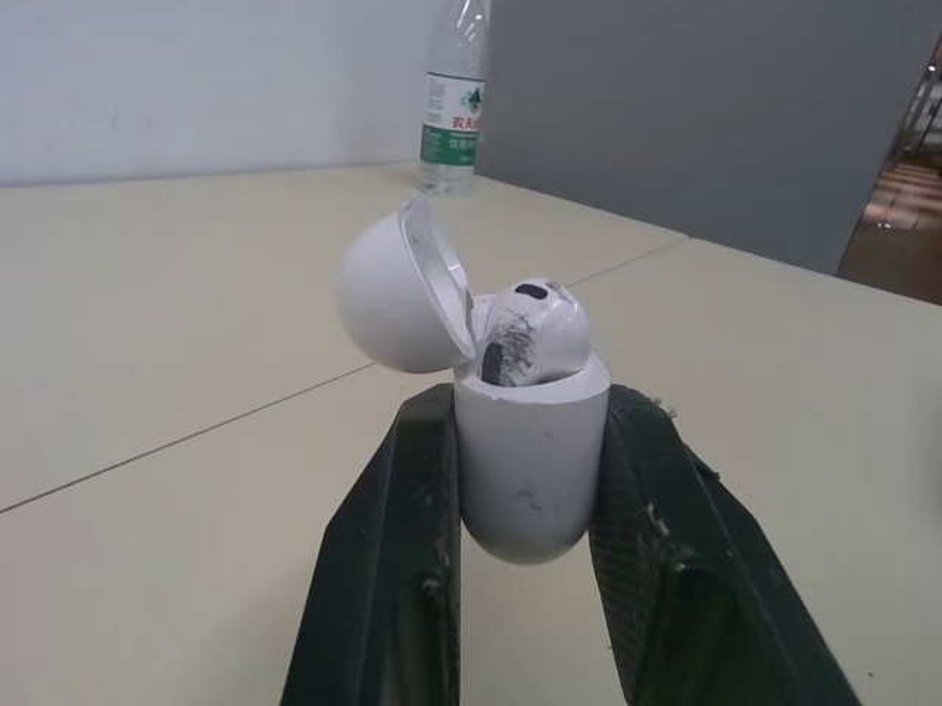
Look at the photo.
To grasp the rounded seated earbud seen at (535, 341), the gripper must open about 1.3 cm.
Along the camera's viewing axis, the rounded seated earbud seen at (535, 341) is 7.0 cm out.
